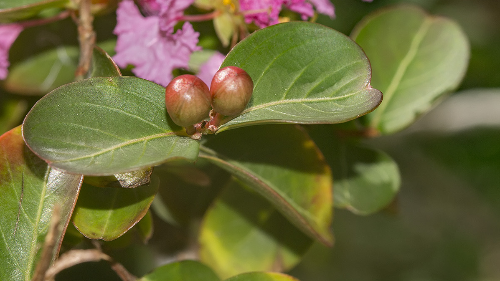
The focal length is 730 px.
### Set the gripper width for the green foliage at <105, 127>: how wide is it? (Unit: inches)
0.7 inches

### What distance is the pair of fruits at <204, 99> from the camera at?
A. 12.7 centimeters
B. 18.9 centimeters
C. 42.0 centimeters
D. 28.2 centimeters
A

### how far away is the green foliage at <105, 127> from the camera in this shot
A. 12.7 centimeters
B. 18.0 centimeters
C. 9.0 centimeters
A

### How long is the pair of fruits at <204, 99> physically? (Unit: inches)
0.6 inches

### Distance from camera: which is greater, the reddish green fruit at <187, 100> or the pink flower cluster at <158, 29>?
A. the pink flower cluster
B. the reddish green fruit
A

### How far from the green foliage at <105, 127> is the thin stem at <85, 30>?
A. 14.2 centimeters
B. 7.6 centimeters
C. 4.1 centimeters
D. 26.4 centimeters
C

